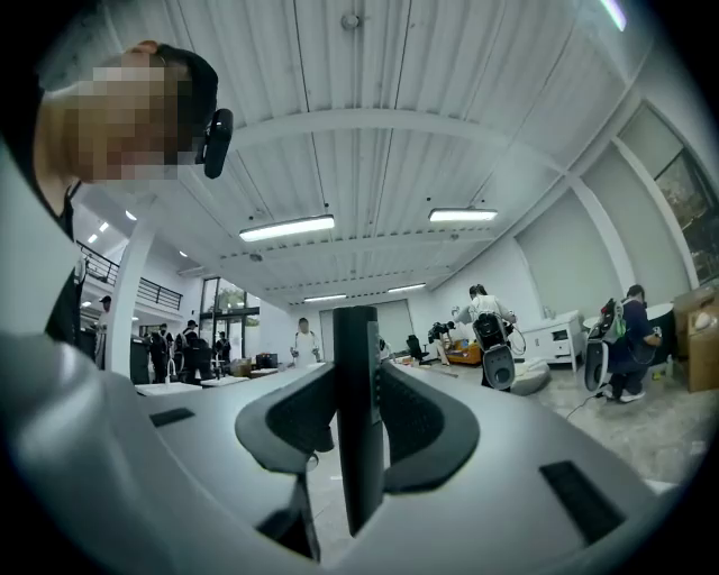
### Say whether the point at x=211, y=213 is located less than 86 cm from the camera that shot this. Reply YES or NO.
NO

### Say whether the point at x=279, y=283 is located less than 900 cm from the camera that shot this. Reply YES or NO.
YES

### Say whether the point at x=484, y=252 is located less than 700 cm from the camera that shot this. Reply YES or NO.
YES

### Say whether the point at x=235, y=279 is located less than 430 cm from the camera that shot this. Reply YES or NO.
YES

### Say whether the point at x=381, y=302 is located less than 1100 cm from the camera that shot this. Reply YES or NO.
YES

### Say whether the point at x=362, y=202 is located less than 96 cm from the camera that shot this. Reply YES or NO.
NO

